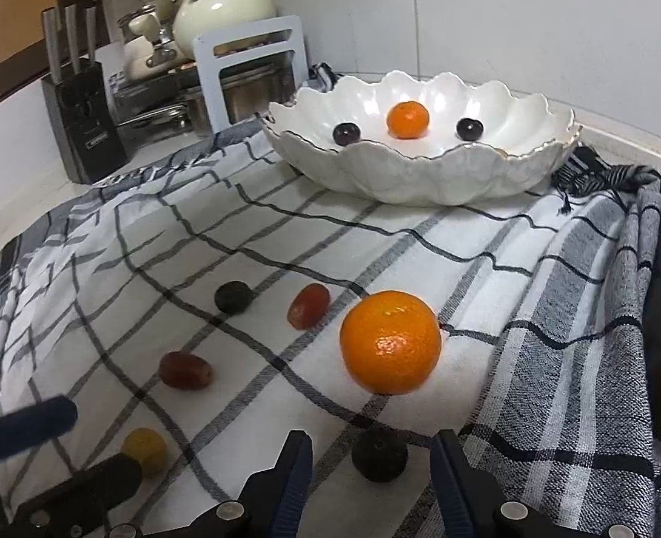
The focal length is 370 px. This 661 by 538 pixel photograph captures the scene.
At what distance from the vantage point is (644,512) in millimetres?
66

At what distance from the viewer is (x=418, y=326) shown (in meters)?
0.146

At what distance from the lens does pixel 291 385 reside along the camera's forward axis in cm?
17.0

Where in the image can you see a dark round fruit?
(379, 456)

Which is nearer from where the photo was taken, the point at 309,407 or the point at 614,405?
the point at 614,405

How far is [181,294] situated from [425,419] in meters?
0.178

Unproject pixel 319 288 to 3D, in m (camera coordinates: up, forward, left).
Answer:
(-0.011, 0.204, 0.006)

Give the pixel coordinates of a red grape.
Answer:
(308, 305)

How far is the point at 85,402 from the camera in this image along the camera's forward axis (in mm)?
179

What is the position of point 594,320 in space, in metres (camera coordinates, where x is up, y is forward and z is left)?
(-0.020, 0.149, -0.129)

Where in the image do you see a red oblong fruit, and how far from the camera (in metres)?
(185,371), 0.172 metres

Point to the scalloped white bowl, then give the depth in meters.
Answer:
(415,177), 0.226 meters

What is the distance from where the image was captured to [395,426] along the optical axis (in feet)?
0.473

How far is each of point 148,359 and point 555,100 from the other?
46.2 cm

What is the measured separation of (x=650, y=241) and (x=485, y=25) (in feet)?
1.107

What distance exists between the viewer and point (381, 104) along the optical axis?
1.356ft

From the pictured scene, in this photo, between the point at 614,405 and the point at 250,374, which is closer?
the point at 614,405

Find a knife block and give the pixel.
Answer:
(84,116)

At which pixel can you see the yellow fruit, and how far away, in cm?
[146,450], 13.5 cm

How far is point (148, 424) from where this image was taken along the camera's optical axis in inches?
6.41

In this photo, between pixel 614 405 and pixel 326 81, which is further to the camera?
pixel 326 81

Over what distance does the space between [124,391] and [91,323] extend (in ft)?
0.276

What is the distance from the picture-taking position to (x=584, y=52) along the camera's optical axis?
0.937 feet
